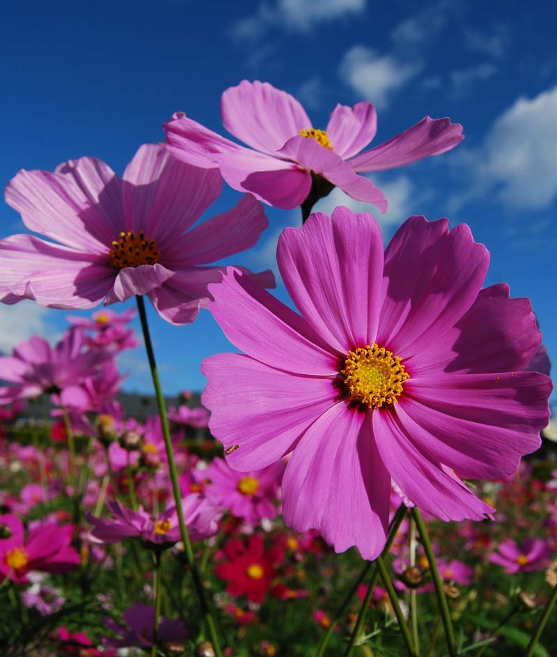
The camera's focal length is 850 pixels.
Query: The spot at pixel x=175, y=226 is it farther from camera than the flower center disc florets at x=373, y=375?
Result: Yes.
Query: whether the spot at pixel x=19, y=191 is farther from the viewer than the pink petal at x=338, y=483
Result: Yes.
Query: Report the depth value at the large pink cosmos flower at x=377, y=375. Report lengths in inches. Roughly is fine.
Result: About 8 inches.
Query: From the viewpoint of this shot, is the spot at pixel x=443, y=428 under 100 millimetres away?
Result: No.
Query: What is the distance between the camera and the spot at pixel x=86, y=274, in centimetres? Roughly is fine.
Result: About 23 centimetres.
